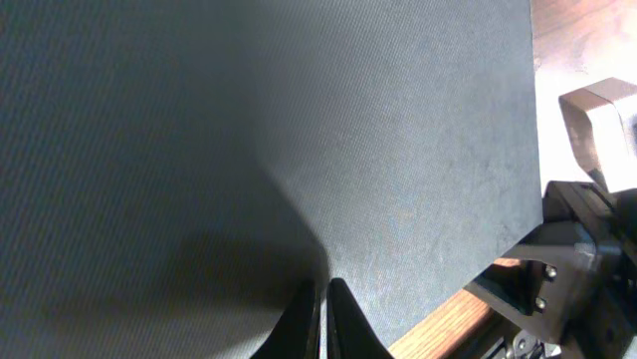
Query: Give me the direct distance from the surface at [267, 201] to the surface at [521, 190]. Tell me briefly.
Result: 12.6cm
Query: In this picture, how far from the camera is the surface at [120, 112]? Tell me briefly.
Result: Close to 7.2cm.
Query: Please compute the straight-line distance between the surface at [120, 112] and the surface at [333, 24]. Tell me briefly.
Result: About 6.2cm apart.
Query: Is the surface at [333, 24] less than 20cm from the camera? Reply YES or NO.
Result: YES.
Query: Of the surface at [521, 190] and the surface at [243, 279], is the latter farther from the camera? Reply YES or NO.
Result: NO.
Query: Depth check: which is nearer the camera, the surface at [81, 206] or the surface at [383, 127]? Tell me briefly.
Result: The surface at [81, 206], it seems.
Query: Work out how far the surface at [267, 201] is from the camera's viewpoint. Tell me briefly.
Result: Maybe 9.1cm.
